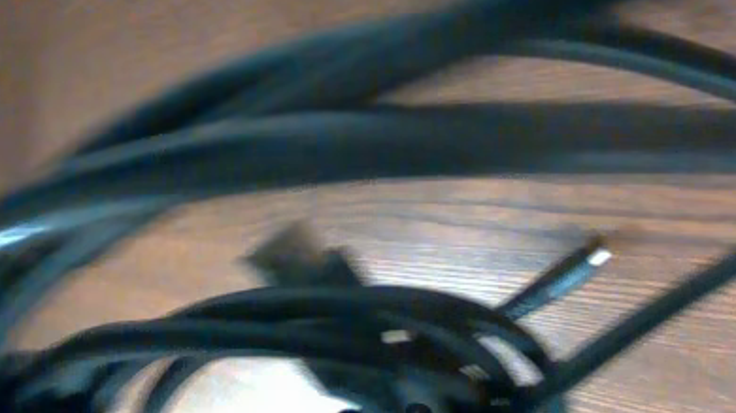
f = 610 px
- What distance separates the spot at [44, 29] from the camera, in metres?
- 0.533 m.
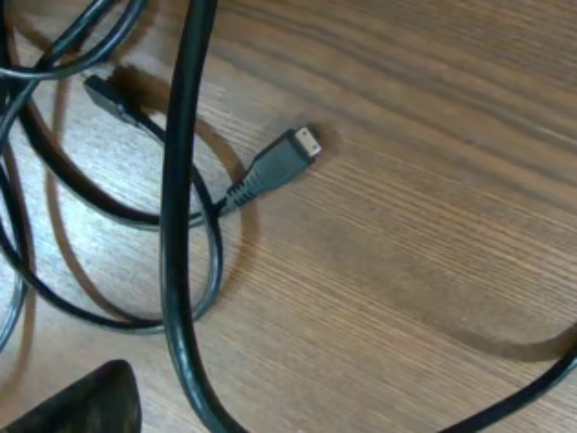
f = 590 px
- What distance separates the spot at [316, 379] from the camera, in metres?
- 0.258 m.
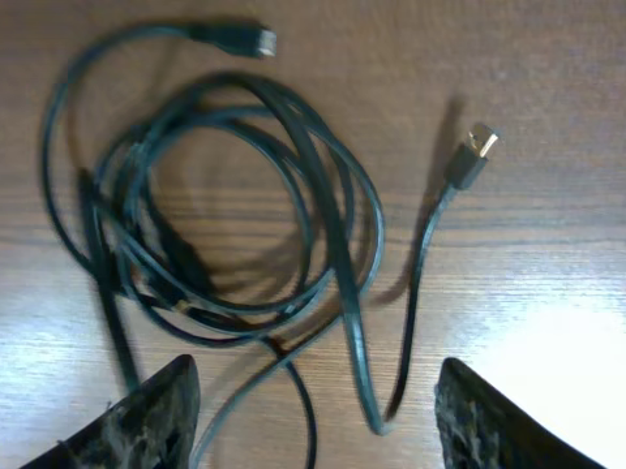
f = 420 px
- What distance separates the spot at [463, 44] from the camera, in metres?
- 0.209 m.
